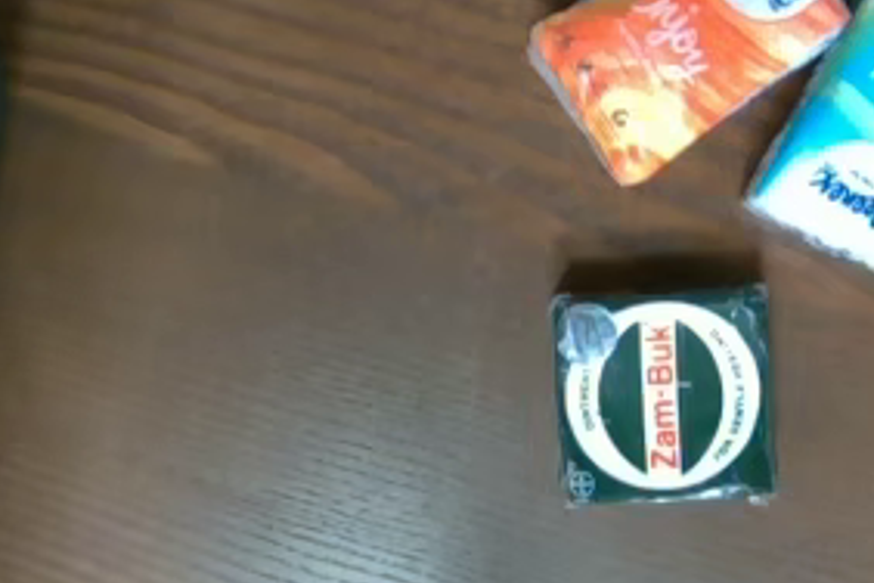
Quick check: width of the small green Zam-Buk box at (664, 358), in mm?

About 60 millimeters, judging by the image.

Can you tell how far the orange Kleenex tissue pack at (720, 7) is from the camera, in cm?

I'd estimate 27.0 centimeters.

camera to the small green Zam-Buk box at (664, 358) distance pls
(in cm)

It's about 29.2 centimeters away.

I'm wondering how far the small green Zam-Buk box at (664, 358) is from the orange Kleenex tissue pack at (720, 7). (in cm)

Somewhere around 9.6 centimeters.

